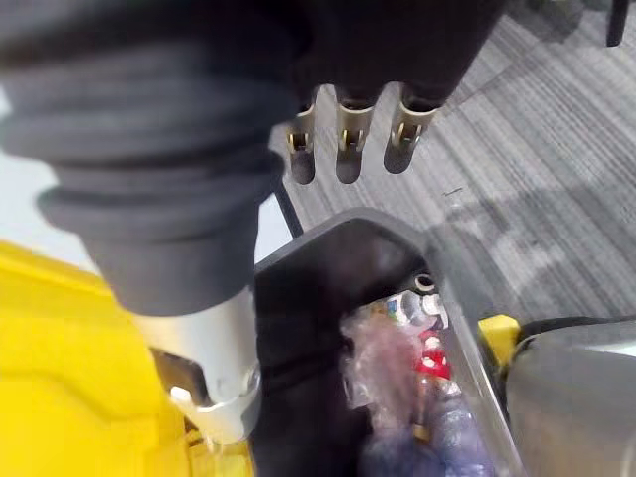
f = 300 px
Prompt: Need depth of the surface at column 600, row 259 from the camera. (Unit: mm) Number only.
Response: 426

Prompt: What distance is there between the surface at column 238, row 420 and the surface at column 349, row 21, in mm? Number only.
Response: 99

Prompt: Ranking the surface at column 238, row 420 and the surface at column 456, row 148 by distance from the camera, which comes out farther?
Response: surface at column 456, row 148

